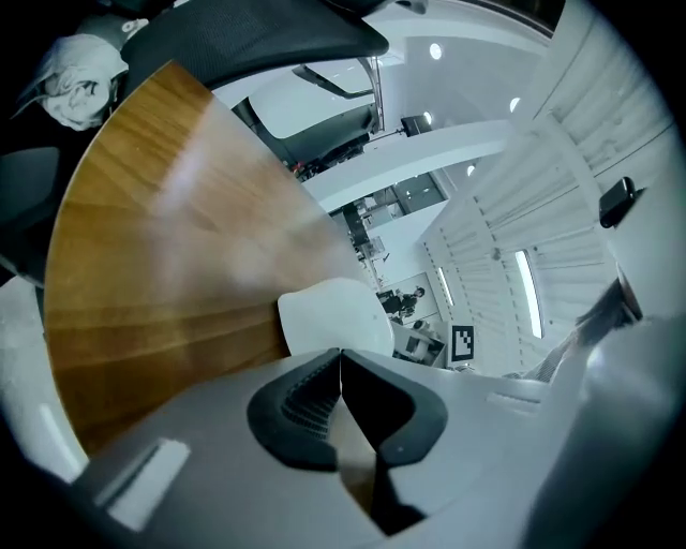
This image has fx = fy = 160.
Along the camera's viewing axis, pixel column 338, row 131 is one hundred one centimetres out.
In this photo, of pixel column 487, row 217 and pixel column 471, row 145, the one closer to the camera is pixel column 471, row 145.
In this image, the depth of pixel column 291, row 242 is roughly twenty-one centimetres.
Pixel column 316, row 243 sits thirty-one centimetres from the camera.
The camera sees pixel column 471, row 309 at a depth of three hundred forty-nine centimetres.
